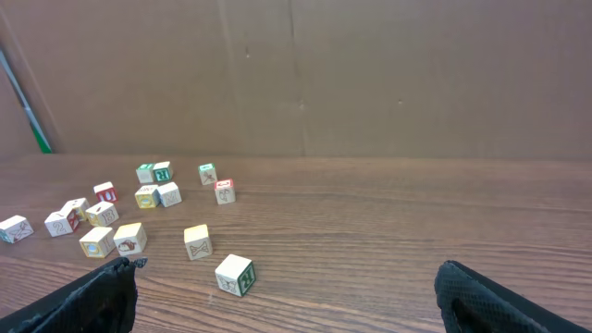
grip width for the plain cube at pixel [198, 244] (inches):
1
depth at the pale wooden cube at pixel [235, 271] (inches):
13
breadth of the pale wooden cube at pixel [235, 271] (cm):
4
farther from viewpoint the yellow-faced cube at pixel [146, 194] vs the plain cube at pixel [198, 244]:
yellow-faced cube
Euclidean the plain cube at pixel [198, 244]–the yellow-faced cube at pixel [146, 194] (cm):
19
